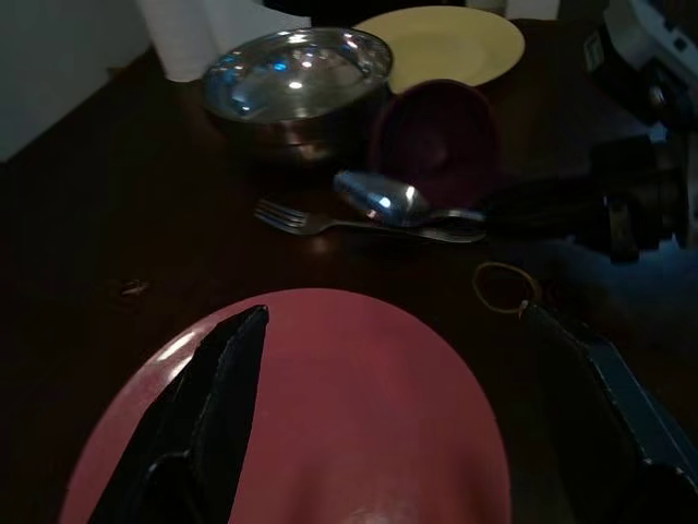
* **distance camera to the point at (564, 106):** 0.41 m
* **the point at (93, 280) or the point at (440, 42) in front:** the point at (93, 280)
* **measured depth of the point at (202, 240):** 0.35 m
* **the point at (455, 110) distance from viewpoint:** 0.33 m
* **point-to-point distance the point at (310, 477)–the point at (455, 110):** 0.26 m
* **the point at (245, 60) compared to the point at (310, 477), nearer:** the point at (310, 477)
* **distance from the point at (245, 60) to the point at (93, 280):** 0.23 m
